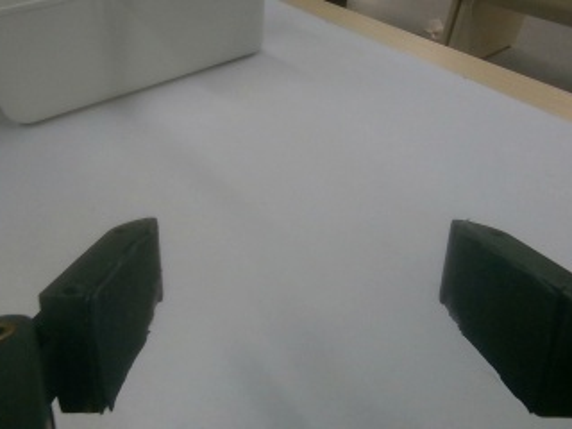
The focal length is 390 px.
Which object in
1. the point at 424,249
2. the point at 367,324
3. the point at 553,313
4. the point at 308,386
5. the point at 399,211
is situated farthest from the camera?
the point at 399,211

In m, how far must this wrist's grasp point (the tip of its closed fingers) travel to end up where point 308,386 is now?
0.10

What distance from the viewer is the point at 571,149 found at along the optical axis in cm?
31.1

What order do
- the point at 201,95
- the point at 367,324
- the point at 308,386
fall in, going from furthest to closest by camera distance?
the point at 201,95, the point at 367,324, the point at 308,386

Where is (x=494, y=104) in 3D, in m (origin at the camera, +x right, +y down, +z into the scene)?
(0.187, -0.099, 0.357)

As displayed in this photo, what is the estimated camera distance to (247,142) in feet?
1.03

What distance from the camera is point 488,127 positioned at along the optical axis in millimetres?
332

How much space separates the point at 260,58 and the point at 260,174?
19.2cm

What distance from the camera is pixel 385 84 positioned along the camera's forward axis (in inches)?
14.99

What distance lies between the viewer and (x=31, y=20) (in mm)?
280

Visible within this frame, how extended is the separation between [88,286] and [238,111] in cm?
29.9

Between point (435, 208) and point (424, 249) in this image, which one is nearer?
point (424, 249)

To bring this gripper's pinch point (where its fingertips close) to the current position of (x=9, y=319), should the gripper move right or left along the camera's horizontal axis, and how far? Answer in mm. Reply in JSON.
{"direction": "left", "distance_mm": 50}

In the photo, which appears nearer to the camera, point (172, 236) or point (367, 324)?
point (367, 324)

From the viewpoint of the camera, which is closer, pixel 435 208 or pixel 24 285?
pixel 24 285

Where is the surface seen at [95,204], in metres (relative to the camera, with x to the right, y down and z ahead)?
(-0.132, -0.007, 0.261)

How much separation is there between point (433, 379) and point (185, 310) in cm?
12.8

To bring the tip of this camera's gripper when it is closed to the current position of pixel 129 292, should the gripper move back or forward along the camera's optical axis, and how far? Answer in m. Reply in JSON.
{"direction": "back", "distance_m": 0.037}

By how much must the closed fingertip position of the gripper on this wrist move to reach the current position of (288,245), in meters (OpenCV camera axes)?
(-0.001, 0.013, 0.128)

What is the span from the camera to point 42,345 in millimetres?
63

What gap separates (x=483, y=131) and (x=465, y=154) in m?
0.04

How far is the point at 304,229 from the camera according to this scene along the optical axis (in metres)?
0.25

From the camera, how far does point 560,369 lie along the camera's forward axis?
6.8 cm

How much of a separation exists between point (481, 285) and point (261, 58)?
1.273ft

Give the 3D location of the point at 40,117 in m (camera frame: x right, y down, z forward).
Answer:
(-0.214, -0.085, 0.325)

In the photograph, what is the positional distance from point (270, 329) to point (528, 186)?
20.9 centimetres

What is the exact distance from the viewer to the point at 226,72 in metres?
0.40
